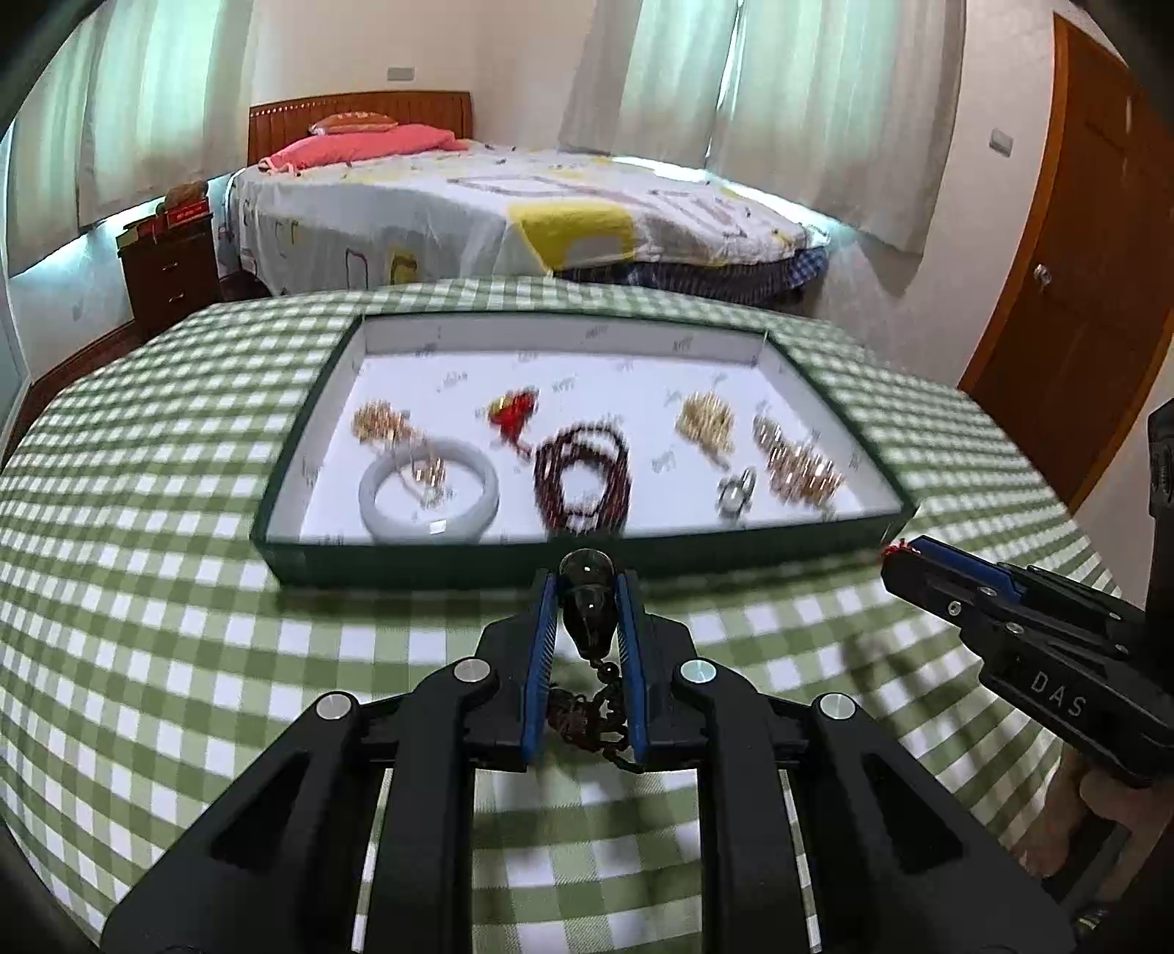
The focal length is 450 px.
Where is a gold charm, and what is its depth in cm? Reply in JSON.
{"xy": [706, 419], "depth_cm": 26.9}
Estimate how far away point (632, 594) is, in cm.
10.5
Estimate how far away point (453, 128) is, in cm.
205.2
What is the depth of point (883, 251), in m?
1.251
